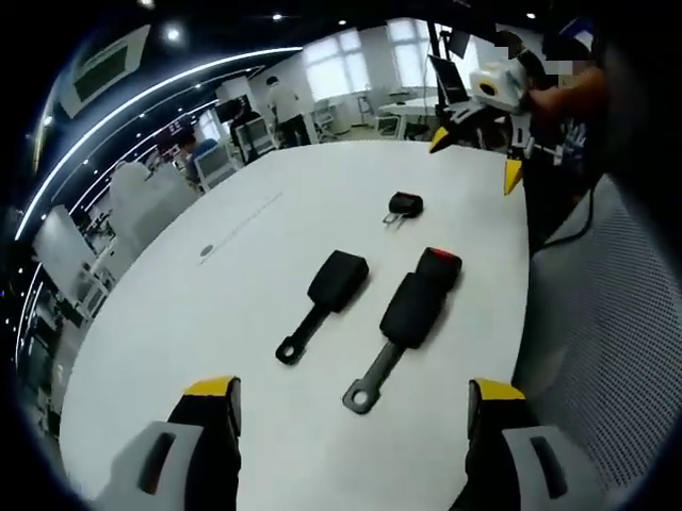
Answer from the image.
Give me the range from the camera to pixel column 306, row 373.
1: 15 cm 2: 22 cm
2: 22 cm
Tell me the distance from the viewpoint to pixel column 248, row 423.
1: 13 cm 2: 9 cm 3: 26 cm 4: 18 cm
4: 18 cm
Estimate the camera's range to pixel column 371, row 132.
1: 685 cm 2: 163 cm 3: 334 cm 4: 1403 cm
3: 334 cm
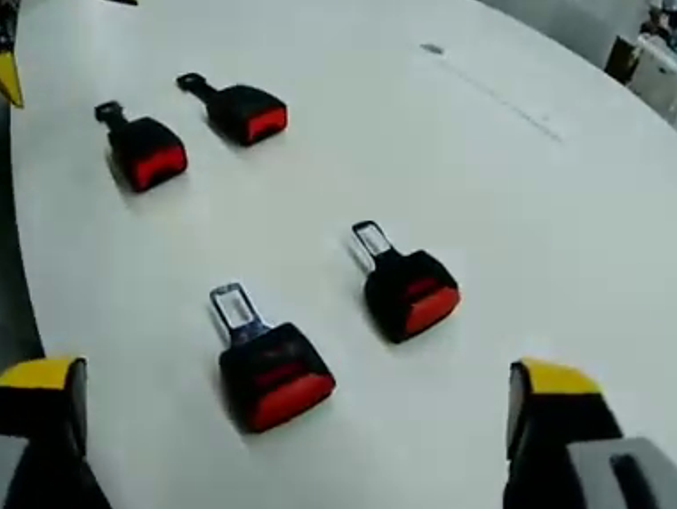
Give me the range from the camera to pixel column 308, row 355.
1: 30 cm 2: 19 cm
2: 19 cm
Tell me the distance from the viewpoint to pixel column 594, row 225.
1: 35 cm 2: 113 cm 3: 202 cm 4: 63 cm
1: 35 cm
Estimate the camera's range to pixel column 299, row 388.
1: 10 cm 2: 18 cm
2: 18 cm
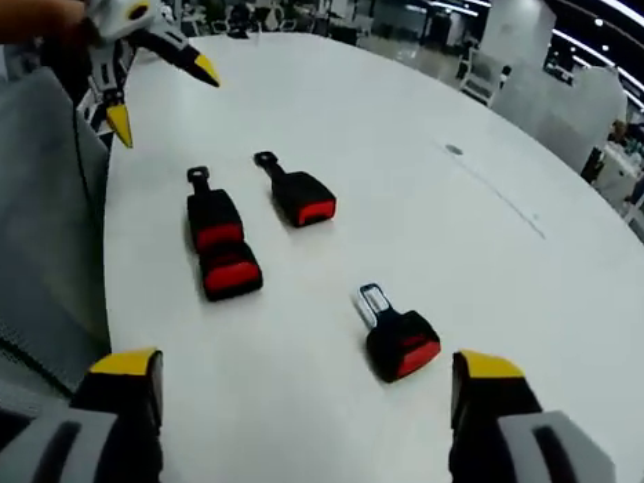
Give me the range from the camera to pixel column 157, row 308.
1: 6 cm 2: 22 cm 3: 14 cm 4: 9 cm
2: 22 cm
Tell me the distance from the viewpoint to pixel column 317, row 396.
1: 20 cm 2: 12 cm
1: 20 cm
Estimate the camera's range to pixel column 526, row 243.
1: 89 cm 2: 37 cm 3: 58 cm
2: 37 cm
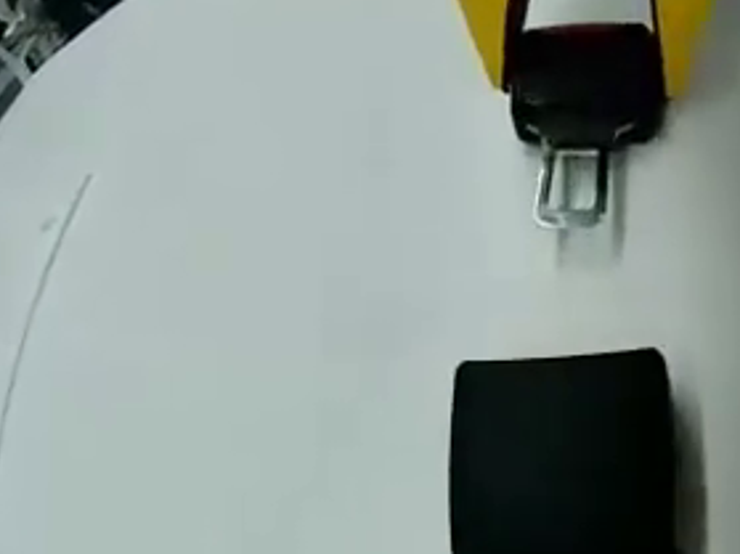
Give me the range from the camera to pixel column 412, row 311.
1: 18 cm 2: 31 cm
1: 18 cm
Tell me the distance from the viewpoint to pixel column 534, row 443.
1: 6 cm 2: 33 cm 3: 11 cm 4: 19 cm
3: 11 cm
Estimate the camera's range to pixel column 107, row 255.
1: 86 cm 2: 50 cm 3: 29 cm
3: 29 cm
